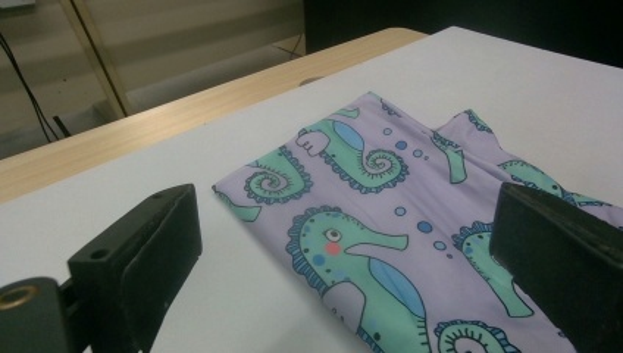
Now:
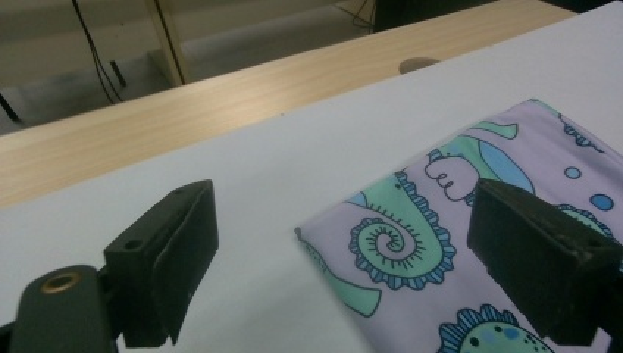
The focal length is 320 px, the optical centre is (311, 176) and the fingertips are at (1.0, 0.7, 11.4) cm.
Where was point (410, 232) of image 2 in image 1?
[284, 177]
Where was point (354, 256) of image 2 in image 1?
[247, 192]
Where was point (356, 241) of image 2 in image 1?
[248, 185]
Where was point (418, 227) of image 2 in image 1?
[290, 174]
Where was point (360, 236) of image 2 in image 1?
[251, 181]
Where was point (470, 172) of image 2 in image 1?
[324, 139]
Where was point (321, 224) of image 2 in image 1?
[228, 180]
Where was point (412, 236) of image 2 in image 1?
[285, 179]
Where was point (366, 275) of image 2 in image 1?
[253, 200]
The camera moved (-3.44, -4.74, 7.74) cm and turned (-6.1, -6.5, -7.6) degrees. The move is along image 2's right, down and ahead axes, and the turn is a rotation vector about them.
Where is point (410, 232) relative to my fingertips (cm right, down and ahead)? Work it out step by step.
Match in image 1: (284, 177)
Lens distortion: small
Corrected for the turn = (284, 177) rotated by (6.1, 6.5, 7.6) degrees = (323, 142)
Disparity in y = 142 - 232 = -90 px
Pixels from centre = 142 - 176 = -34 px
Depth = (focal length * move down - pixels from centre * move ahead) / disparity = (320 * (-4.74) - (-34) * 7.74) / (-90) = (-1516.8 - (-263.16)) / (-90) = -1253.64 / (-90) = 13.9 cm
Right of the camera = (x - centre x) * depth / focal length = (410 - 311) * 13.9 / 320 = 4.3 cm
Down from the camera = (y - centre y) * depth / focal length = (232 - 176) * 13.9 / 320 = 2.4 cm
Offset = (right, down, depth) - fingertips = (4.3, 2.4, 13.9) - (1.0, 0.7, 11.4) = (3.3, 1.7, 2.5) cm
If I closed now, would that point be between the fingertips? no
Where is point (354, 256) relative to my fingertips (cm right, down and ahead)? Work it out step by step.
Match in image 1: (247, 192)
Lens distortion: small
Corrected for the turn = (247, 192) rotated by (6.1, 6.5, 7.6) degrees = (285, 152)
Disparity in y = 152 - 256 = -104 px
Pixels from centre = 152 - 176 = -24 px
Depth = (focal length * move down - pixels from centre * move ahead) / disparity = (320 * (-4.74) - (-24) * 7.74) / (-104) = (-1516.8 - (-185.76)) / (-104) = -1331.04 / (-104) = 12.8 cm
Right of the camera = (x - centre x) * depth / focal length = (354 - 311) * 12.8 / 320 = 1.7 cm
Down from the camera = (y - centre y) * depth / focal length = (256 - 176) * 12.8 / 320 = 3.2 cm
Offset = (right, down, depth) - fingertips = (1.7, 3.2, 12.8) - (1.0, 0.7, 11.4) = (0.7, 2.5, 1.4) cm
If I closed now, would that point be between the fingertips? no
